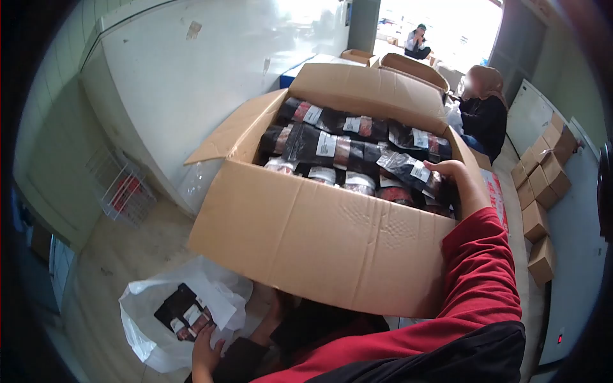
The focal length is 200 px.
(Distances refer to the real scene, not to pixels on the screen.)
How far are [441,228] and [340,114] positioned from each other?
51.0 centimetres

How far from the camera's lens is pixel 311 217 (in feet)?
1.122

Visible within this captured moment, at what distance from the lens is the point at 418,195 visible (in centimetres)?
48.1

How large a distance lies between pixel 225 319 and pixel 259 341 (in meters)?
0.315

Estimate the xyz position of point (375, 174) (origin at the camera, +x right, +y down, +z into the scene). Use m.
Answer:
(0.172, -0.049, 0.529)

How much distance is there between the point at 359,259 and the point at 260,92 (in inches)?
31.47

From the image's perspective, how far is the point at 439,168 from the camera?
0.428 m

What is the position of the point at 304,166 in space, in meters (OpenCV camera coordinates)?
(-0.024, -0.069, 0.536)

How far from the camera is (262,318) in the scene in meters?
0.539

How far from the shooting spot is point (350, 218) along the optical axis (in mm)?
342

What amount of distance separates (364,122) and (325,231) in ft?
1.404

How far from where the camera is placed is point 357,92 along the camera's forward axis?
64.0 centimetres

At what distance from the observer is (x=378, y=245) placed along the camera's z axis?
0.319m

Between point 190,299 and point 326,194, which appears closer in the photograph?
point 326,194

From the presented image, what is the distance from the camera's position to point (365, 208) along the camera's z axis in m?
0.352

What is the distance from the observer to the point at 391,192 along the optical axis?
47.8cm

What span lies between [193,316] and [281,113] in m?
0.777

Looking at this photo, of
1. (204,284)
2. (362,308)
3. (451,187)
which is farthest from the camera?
(451,187)

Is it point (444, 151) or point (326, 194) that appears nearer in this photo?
point (326, 194)

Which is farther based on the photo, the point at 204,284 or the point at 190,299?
the point at 190,299

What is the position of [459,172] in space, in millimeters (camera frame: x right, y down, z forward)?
(326, -44, 351)

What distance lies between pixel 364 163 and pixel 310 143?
0.165 m

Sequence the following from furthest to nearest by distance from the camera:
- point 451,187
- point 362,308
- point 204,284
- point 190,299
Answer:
point 190,299 → point 451,187 → point 204,284 → point 362,308
